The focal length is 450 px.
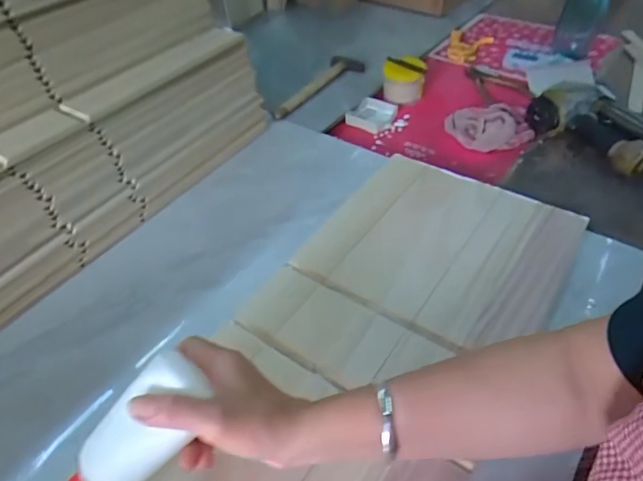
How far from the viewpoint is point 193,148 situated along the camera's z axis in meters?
0.681

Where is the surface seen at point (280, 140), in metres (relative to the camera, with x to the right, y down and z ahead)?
(-0.070, -0.171, 0.768)

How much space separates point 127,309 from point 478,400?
394 mm

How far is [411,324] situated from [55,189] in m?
0.441

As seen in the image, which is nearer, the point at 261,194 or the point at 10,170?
the point at 10,170

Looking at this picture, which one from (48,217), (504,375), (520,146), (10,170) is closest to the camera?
(504,375)

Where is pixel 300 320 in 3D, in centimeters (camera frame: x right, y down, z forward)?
(-2.4, 9.0, 50.6)

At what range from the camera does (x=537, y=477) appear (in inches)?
15.22

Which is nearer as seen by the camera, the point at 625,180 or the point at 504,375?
the point at 504,375

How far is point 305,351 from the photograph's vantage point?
18.83 inches

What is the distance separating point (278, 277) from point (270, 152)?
278mm

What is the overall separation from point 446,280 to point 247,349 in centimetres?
24.3

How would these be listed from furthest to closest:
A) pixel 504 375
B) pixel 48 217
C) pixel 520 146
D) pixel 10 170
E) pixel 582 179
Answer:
1. pixel 520 146
2. pixel 582 179
3. pixel 48 217
4. pixel 10 170
5. pixel 504 375

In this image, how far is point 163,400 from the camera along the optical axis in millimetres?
315

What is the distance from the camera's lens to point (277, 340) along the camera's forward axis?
19.28 inches

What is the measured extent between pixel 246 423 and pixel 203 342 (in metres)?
0.089

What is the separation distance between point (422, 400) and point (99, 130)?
475 mm

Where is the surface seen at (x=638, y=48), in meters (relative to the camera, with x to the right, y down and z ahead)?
(0.656, -0.397, 0.936)

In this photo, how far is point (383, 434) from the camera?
0.339 m

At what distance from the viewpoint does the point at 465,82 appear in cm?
91.3

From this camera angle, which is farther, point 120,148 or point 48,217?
point 120,148

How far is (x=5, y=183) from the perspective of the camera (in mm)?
473

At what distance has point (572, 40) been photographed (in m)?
0.965
